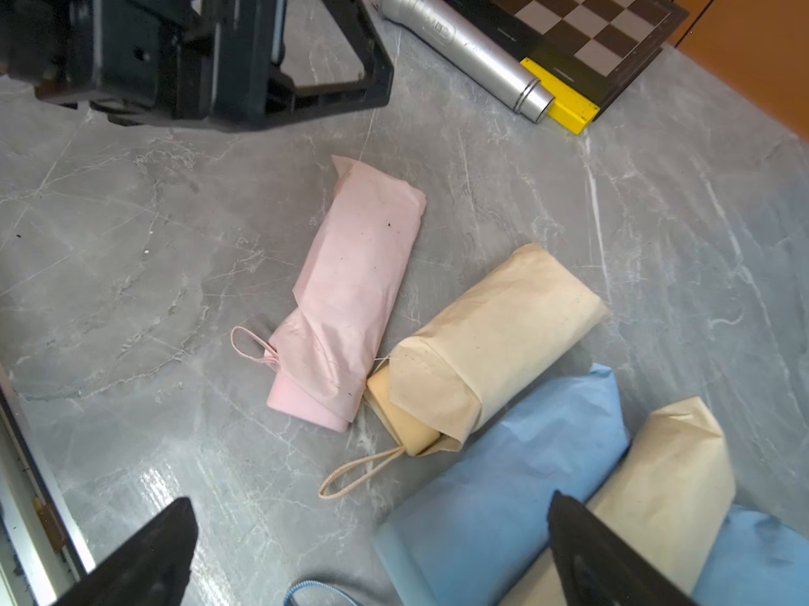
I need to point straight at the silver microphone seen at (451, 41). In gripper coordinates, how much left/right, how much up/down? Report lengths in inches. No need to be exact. right 3, then up 6
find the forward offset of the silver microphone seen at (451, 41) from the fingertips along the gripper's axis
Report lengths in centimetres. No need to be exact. 37
